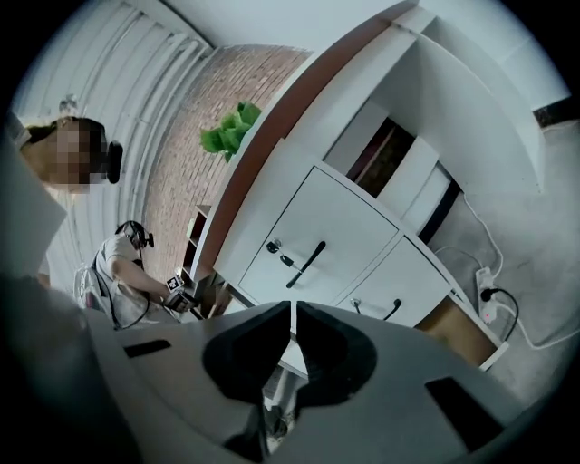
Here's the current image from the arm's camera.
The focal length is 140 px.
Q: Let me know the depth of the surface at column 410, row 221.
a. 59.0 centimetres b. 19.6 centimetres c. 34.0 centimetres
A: a
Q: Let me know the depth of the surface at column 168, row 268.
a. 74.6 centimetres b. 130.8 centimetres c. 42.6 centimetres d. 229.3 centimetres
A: b
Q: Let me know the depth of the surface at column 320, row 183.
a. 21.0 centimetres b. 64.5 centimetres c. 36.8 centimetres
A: a
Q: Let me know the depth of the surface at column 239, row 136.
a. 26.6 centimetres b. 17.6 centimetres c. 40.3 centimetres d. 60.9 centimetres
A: a
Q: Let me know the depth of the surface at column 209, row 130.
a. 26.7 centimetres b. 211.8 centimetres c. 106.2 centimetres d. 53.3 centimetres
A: a
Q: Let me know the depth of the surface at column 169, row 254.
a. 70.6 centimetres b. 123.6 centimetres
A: b
